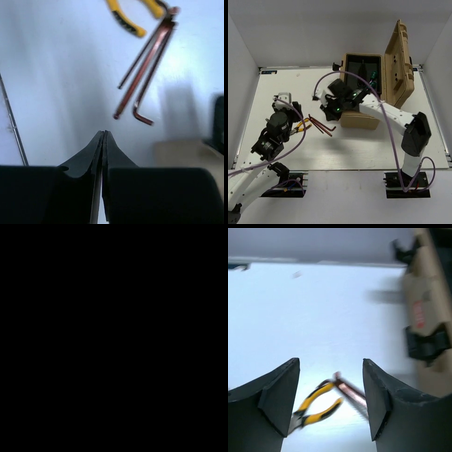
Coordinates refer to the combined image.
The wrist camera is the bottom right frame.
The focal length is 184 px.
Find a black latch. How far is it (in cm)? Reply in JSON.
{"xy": [427, 342], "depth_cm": 30.8}
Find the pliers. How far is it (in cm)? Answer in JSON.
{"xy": [314, 418], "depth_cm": 35.5}
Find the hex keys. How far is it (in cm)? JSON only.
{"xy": [352, 393], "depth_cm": 39.4}
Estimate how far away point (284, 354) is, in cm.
43.0
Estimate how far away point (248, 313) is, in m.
0.484
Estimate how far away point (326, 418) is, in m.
0.366
